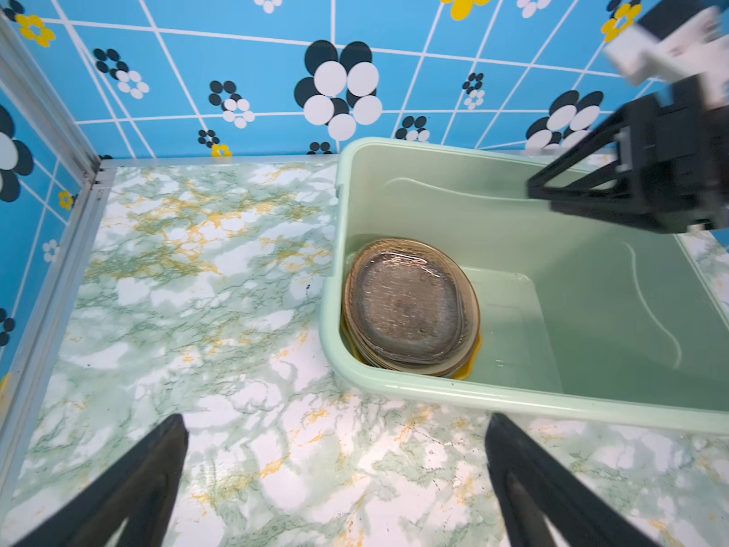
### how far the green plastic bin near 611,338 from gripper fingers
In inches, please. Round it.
17

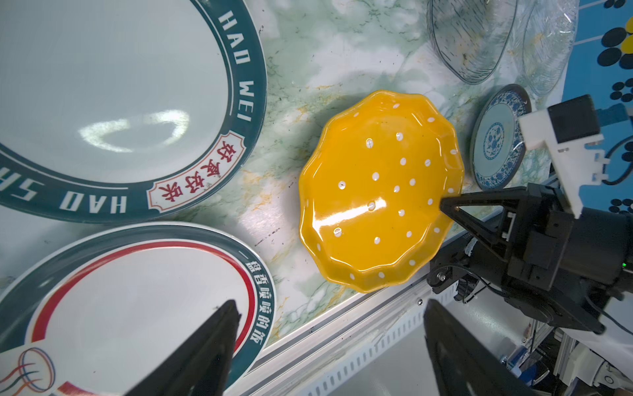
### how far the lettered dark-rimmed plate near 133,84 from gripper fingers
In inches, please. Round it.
7

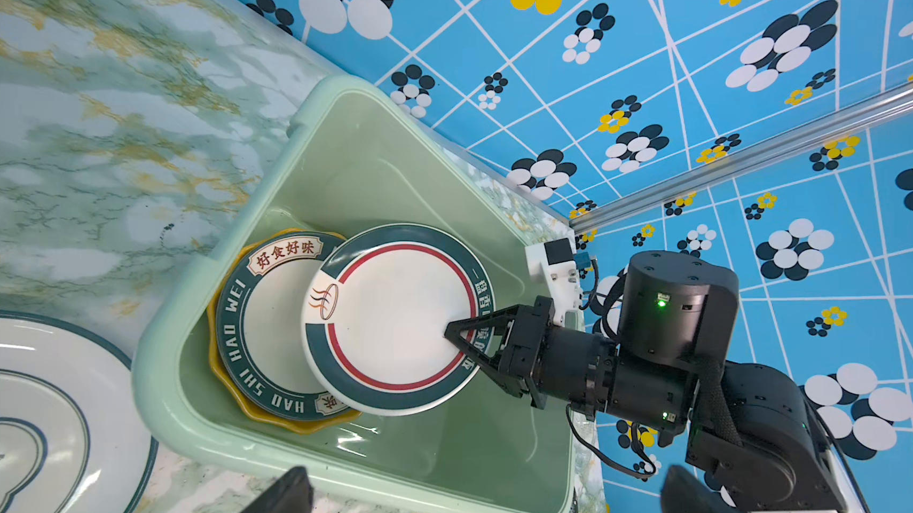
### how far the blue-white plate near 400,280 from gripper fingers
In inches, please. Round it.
10

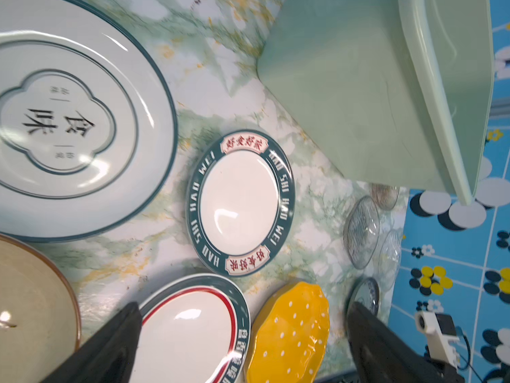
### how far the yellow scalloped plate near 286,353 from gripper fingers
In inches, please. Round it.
15

